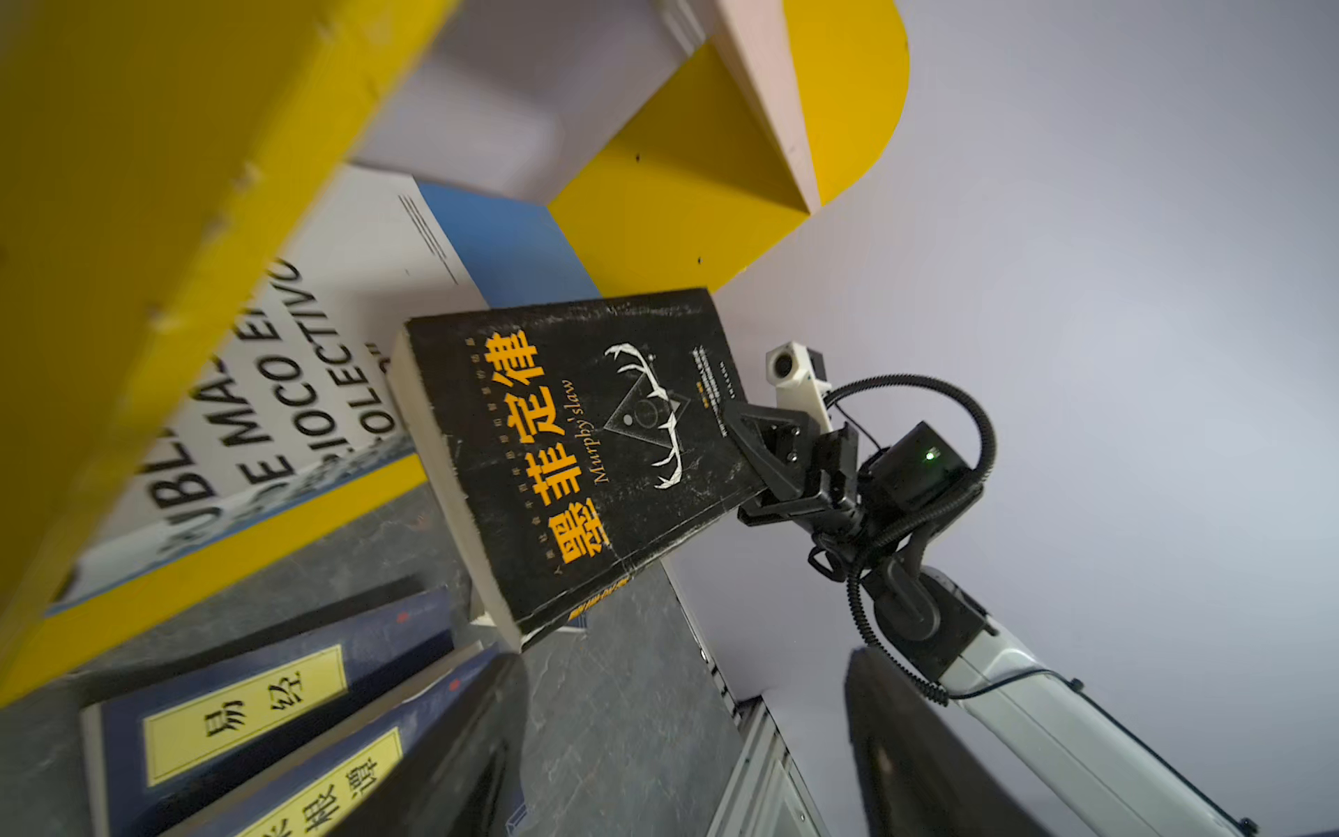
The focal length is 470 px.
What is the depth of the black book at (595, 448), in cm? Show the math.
True size ≈ 14.0 cm
Opposite edges: (535, 306), (645, 566)
Apparent size = √((645 − 535)² + (566 − 306)²) = 282 px
Depth = focal length × true size / apparent size = 470 × 14.0 / 282 = 23.3 cm
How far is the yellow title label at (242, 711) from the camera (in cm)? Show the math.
True size ≈ 3.1 cm
Opposite edges: (230, 685), (254, 737)
Apparent size = √((254 − 230)² + (737 − 685)²) = 57 px
Depth = focal length × true size / apparent size = 470 × 3.1 / 57 = 25.6 cm
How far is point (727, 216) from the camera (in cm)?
51.7
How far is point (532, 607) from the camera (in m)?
0.198
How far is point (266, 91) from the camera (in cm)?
6.1
